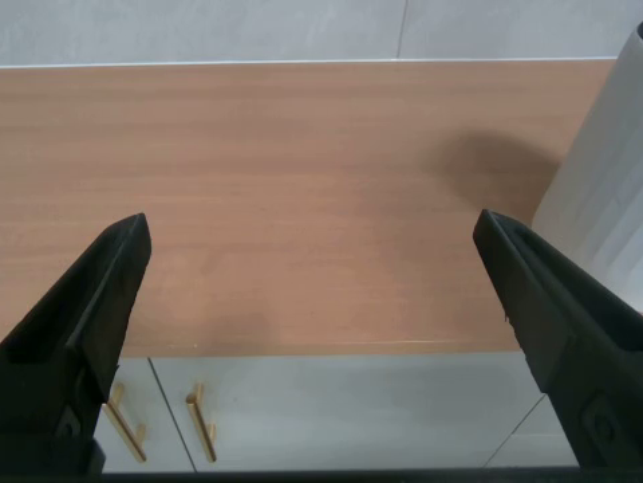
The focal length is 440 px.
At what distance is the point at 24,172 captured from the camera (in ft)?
1.688

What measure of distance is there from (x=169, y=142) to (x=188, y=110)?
98mm

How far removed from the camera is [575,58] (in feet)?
2.847

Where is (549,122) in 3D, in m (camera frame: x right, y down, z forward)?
(0.339, -0.178, 0.680)

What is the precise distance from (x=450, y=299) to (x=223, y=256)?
0.219 m

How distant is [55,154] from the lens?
0.545 meters

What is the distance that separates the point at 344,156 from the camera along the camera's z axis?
1.900 feet

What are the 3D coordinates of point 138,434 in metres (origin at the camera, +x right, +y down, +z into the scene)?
(-0.210, 0.220, 0.479)

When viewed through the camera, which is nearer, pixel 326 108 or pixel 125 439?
pixel 125 439

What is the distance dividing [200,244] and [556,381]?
38.2cm

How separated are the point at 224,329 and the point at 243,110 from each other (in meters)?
0.407

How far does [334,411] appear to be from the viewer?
0.476 meters

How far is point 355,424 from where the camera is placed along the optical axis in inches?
20.14

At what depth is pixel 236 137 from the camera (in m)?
0.599

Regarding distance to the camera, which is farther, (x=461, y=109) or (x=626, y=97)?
(x=461, y=109)

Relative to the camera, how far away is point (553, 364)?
0.327 feet

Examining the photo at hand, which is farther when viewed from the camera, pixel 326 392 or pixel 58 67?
pixel 58 67

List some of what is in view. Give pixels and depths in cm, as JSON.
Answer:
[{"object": "holder", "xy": [639, 175], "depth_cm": 34.8}]
